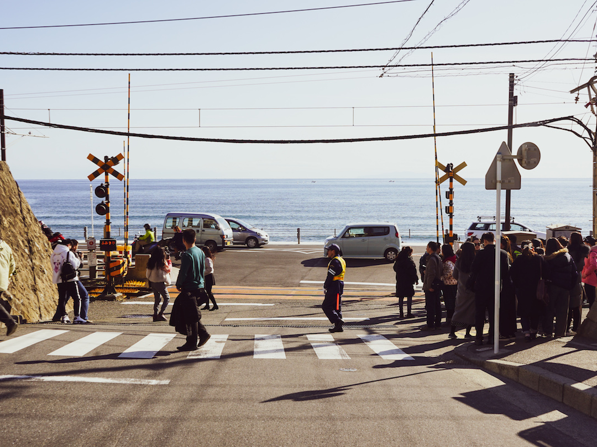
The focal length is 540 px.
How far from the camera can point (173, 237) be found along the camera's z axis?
2865cm

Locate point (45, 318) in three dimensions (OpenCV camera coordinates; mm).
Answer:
(-5575, 2099, 12264)

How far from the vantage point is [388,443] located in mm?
4498

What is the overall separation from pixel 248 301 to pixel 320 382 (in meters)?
9.66

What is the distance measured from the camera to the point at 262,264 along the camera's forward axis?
969 inches

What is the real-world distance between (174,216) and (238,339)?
74.0 feet

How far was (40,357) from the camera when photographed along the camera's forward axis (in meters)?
7.23

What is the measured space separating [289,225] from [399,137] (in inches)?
2260

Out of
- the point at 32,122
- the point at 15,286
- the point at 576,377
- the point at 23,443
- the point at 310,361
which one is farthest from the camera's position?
the point at 32,122

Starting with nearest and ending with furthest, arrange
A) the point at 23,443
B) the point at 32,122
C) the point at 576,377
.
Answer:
the point at 23,443, the point at 576,377, the point at 32,122

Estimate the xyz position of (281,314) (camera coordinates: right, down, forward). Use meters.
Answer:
(-0.41, 2.30, 13.52)

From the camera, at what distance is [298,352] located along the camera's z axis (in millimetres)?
8479

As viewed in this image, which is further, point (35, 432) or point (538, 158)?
point (538, 158)

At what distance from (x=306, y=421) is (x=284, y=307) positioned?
32.6 feet

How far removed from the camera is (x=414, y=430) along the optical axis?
4.81 m

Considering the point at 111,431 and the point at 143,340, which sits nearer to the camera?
the point at 111,431

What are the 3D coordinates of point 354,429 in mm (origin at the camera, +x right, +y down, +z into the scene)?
(508, 1863, 4812)

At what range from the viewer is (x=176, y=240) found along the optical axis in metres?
20.3

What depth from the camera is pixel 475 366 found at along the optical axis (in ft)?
25.3

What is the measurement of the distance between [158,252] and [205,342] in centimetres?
436

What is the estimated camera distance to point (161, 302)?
1521 centimetres

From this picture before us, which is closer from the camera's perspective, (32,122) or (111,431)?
(111,431)

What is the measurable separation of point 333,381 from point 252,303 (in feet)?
30.1
